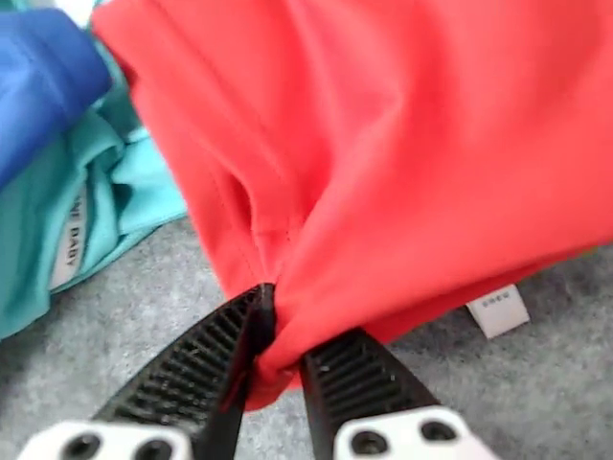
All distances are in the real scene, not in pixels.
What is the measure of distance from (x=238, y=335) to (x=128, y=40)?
0.296 feet

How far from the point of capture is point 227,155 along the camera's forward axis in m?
0.123

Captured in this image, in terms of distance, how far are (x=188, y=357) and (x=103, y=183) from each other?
0.222 feet

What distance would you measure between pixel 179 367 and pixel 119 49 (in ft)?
0.305

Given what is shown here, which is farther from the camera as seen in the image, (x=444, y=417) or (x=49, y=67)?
(x=49, y=67)

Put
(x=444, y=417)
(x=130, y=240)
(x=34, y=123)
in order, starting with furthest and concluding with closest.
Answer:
(x=130, y=240) > (x=34, y=123) > (x=444, y=417)

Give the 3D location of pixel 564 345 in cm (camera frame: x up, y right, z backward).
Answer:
(-3.6, 8.1, -13.2)

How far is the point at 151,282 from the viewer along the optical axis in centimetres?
15.4

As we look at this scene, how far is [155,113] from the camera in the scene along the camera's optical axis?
130 millimetres

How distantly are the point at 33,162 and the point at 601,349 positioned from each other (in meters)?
0.173

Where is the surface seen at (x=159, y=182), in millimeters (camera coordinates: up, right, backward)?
(13, -42, -136)

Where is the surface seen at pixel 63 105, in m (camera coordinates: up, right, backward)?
(0.031, -0.062, -0.116)

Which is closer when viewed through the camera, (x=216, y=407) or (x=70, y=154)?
(x=216, y=407)

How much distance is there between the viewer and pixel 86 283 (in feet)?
0.518

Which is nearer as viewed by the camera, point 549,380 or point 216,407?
point 216,407

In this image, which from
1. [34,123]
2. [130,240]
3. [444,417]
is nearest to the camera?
[444,417]

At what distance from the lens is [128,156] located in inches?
5.33

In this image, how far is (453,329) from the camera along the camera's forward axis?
14.0 centimetres

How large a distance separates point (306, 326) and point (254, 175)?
4.4 cm

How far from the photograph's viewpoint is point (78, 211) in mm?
134

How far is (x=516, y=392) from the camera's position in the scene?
133 mm

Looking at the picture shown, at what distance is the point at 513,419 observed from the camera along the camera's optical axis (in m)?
0.133
